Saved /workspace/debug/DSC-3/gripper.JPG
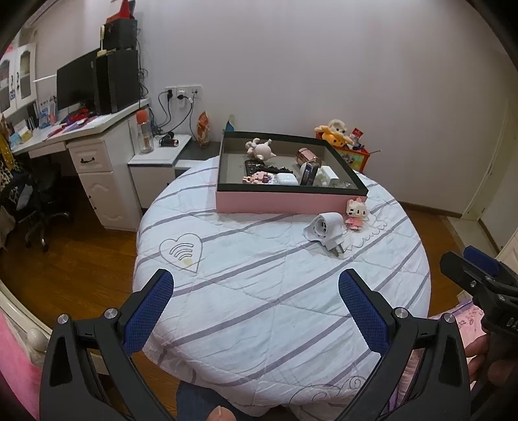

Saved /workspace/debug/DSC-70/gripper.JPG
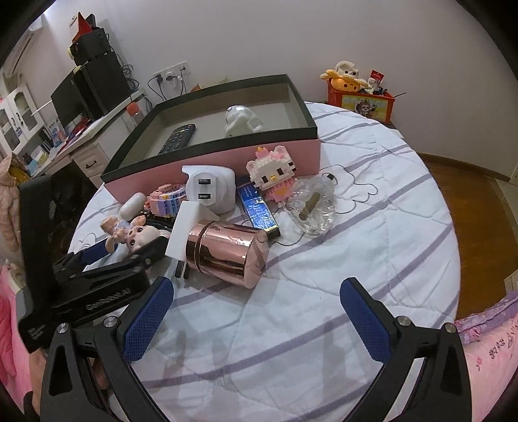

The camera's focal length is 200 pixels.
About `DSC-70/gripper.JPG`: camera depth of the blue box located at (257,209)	183 mm
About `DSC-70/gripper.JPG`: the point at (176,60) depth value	814 mm
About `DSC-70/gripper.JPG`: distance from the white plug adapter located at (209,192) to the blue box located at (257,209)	47 mm
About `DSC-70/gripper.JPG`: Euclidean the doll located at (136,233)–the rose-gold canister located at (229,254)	104 mm
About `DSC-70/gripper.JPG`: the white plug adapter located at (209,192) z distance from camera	165 mm
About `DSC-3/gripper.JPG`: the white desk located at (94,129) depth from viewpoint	648 mm
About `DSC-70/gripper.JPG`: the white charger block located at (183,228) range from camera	154 mm
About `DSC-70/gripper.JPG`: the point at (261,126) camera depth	235 mm
